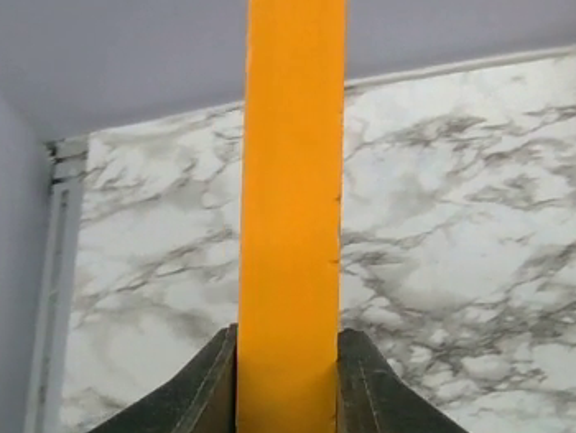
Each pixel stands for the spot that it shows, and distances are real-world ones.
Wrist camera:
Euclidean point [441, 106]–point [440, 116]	0.014 meters
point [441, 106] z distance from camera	0.691 meters
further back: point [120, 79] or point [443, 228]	point [120, 79]
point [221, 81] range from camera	0.727 meters
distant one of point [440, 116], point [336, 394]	point [440, 116]
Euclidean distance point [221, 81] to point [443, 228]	0.296 meters
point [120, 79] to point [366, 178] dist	0.286 meters
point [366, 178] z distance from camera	0.658 meters
